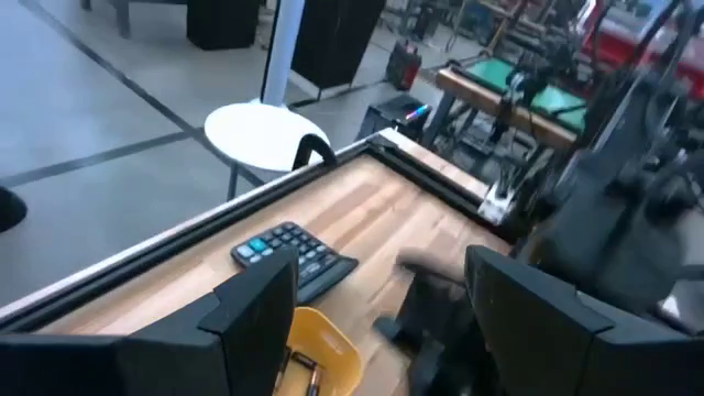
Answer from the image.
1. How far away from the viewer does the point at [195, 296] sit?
about 17 inches
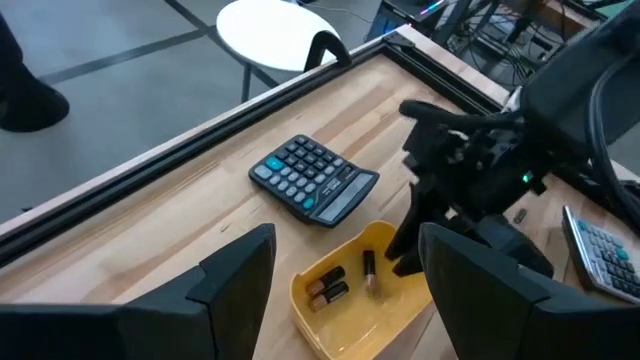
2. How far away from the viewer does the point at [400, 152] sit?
about 22 inches
